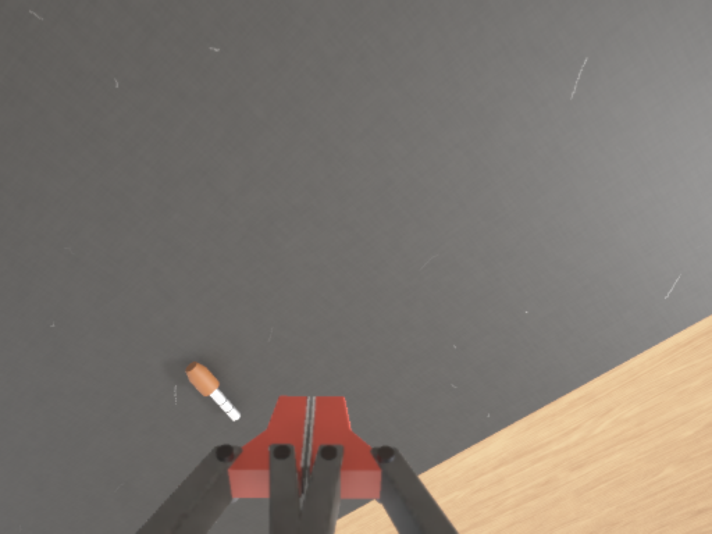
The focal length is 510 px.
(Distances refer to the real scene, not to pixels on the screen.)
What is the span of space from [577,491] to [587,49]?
150.6 centimetres

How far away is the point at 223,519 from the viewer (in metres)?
0.411

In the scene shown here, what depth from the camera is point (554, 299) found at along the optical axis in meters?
0.299

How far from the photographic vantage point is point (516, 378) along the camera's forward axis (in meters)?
0.332

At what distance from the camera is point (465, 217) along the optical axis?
269 mm

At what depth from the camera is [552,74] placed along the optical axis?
0.231 m

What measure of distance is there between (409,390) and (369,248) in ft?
0.365

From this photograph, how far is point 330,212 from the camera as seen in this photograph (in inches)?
10.50

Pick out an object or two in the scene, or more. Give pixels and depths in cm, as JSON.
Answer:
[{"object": "plug", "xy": [210, 387], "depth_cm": 31.8}]

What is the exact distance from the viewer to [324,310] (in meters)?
0.301

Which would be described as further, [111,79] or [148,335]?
[148,335]

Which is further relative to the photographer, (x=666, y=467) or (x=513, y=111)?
(x=666, y=467)

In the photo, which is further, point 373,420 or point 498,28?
point 373,420

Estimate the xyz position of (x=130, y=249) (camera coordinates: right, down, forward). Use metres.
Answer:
(-0.122, -0.009, 0.277)

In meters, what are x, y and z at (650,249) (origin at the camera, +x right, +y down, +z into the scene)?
(0.161, -0.010, 0.281)

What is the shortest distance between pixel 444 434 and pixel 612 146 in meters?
0.217

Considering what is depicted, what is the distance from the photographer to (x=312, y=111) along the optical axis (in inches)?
9.41
